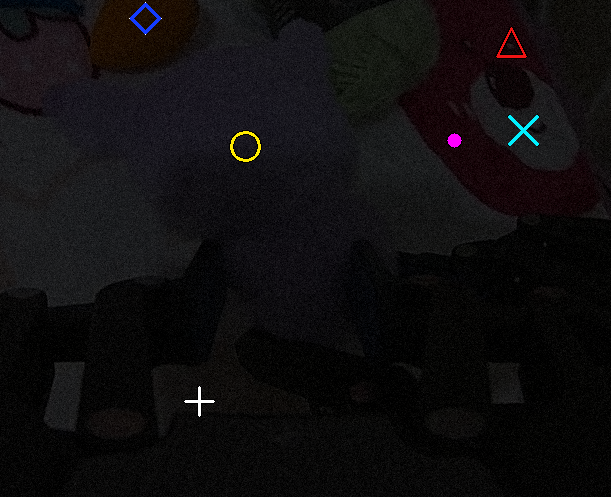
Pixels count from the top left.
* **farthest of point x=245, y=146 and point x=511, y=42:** point x=511, y=42
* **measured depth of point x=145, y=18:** 0.213 meters
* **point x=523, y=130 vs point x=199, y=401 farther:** point x=523, y=130
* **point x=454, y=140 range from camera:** 0.315 meters
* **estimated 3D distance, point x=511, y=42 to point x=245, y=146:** 0.304 meters
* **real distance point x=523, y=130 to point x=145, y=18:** 0.252 meters
